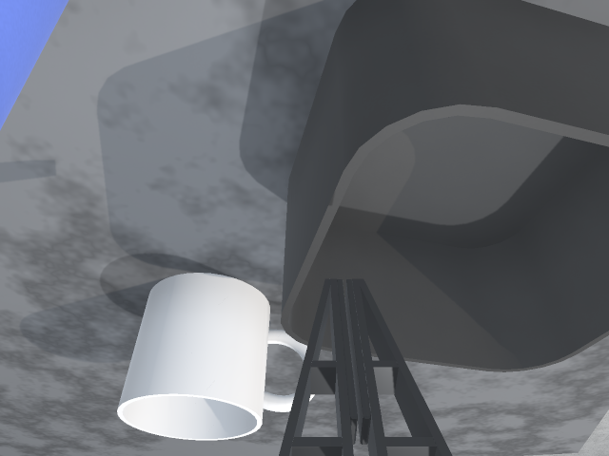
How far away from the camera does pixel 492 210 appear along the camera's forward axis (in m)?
0.238

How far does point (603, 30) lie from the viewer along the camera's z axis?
0.161 m

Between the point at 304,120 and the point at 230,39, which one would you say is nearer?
the point at 230,39

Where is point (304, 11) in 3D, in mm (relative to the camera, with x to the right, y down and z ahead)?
(0, -78, 164)

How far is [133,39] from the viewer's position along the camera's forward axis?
0.173 meters

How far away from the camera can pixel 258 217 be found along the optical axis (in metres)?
0.250

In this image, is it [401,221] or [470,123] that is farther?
[401,221]

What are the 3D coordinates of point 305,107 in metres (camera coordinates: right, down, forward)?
(0.001, -0.052, 0.195)

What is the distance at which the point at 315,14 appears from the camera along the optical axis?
0.165 m

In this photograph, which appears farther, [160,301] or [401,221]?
[160,301]

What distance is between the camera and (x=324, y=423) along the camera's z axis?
52.1cm

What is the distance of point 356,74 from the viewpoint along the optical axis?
5.27 inches

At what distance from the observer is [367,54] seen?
0.440ft

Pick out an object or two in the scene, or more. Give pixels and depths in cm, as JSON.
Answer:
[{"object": "mug", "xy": [203, 359], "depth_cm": 25.5}, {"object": "bin", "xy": [458, 192], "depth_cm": 22.8}]

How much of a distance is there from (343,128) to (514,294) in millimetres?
159

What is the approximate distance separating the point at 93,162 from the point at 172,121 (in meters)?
0.051

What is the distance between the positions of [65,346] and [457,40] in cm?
38.0

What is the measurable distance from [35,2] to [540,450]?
70.8 centimetres
